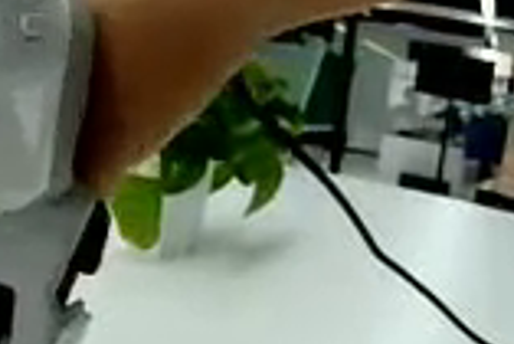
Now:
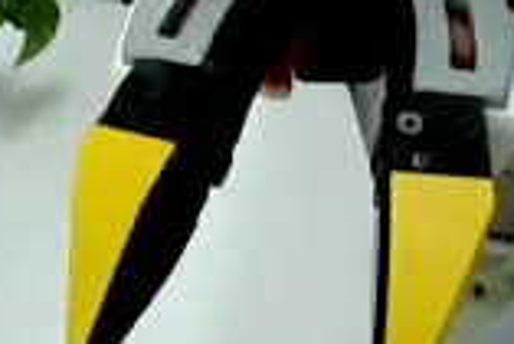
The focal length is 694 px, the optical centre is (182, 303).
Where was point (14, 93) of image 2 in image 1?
[243, 240]
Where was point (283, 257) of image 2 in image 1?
out of view
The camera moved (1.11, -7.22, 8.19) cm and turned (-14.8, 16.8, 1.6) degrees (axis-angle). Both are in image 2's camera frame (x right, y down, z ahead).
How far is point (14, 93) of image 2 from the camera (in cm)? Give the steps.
Match in image 1: (243, 240)
Lens distortion: too large to triangulate
Depth ≈ 84.3 cm
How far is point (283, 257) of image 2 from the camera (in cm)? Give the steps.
Match in image 1: out of view, so can't triangulate
Depth ≈ 59.6 cm
